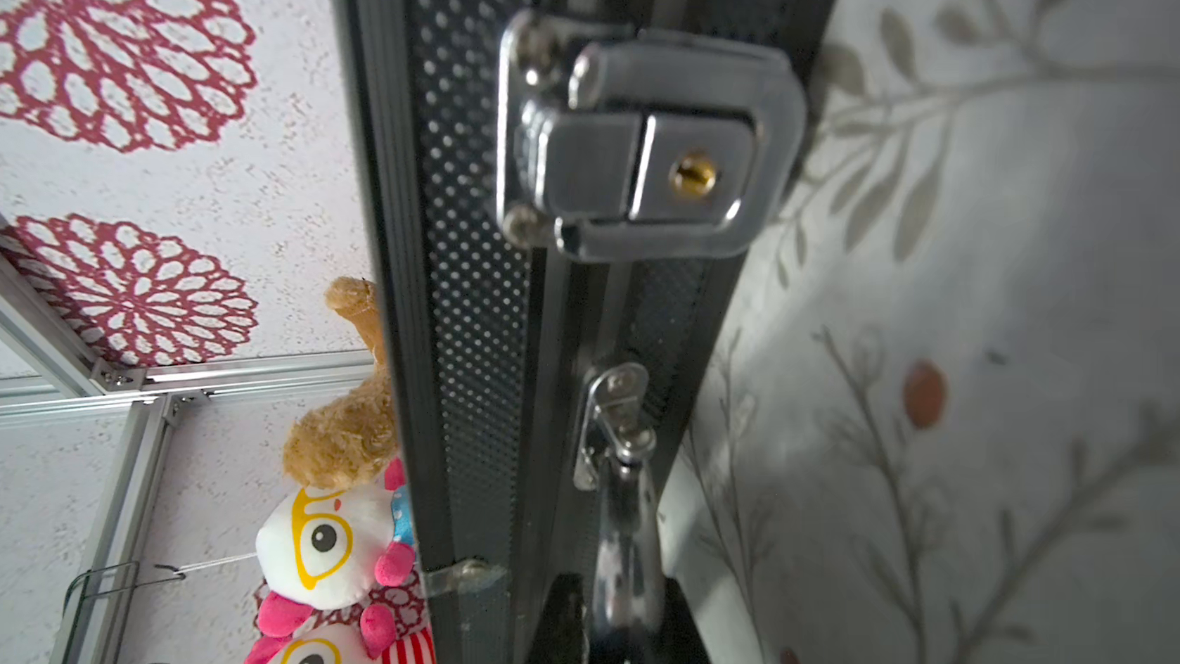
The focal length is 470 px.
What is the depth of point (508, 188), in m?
0.069
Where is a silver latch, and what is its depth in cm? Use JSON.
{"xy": [652, 125], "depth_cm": 6.2}
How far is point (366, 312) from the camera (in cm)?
44.4
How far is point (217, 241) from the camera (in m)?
0.457
